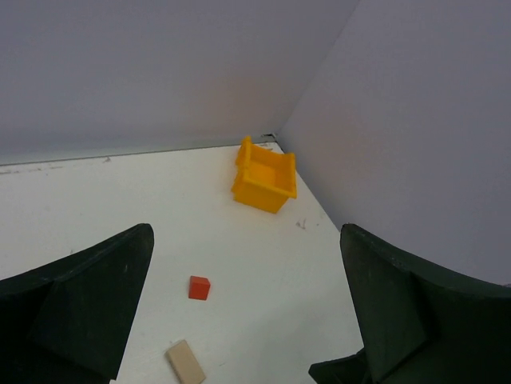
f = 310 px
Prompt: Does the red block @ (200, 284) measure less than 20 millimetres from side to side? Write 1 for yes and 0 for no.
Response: 0

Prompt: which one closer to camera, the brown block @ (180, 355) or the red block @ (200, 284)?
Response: the brown block

